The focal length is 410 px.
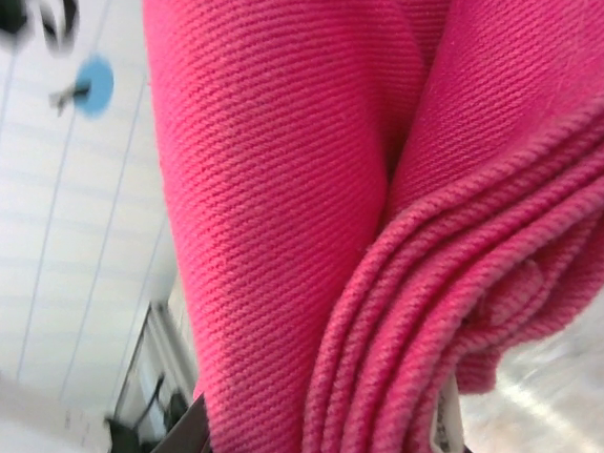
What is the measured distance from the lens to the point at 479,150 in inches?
2.83

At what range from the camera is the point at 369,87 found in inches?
3.02

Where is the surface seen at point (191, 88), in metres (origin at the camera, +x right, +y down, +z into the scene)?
(-0.018, -0.022, 0.066)

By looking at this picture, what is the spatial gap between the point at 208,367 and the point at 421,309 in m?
0.04

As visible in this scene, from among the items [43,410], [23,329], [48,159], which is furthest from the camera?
[23,329]

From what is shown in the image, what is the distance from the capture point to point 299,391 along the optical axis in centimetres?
6.6

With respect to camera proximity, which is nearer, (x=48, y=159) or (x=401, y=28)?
(x=401, y=28)

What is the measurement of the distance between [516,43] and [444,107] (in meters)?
0.01

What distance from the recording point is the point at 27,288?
671 millimetres

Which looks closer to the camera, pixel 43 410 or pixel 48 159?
pixel 43 410

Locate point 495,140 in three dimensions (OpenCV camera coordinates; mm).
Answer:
(33, -15, 71)

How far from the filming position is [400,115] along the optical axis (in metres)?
0.08

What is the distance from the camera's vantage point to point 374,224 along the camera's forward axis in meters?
0.08

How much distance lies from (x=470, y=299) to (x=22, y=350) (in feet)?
2.80

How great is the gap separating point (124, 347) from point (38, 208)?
329 mm

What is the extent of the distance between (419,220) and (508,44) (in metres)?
0.04

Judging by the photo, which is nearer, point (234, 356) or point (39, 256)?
point (234, 356)

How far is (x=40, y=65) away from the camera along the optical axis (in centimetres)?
55.8

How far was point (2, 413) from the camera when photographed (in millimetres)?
361

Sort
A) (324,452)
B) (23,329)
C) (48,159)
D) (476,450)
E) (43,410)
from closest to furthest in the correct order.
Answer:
(324,452)
(476,450)
(43,410)
(48,159)
(23,329)

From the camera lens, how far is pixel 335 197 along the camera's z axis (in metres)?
0.07

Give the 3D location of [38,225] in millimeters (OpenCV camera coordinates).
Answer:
(-414, -2, 639)

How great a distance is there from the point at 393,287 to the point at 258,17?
0.05 metres
